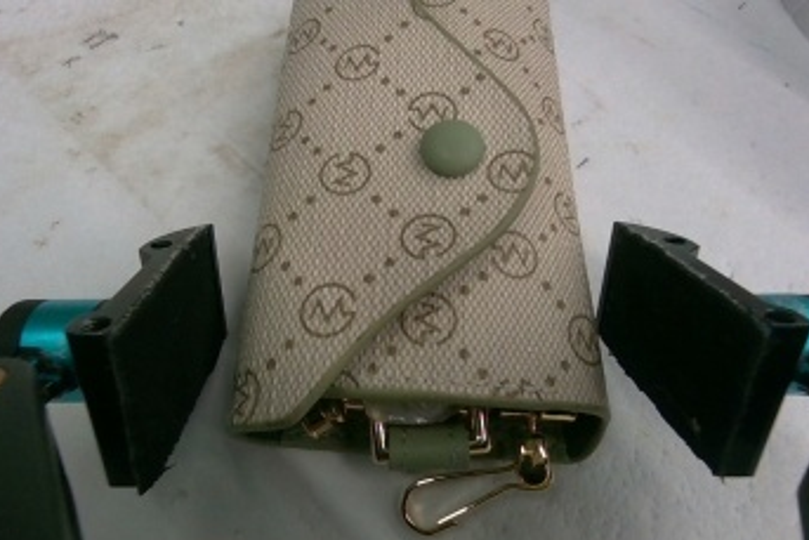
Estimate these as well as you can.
Going from the small green strap at column 428, row 449 to the beige monogram key pouch at column 421, row 359 in camera left/right, up/down and forward/back terms: 0.1 inches to the left, 0.6 inches up and 0.2 inches back.
In image terms, the vertical direction the beige monogram key pouch at column 421, row 359 must move to reach the green snap button at column 451, row 145 is up.
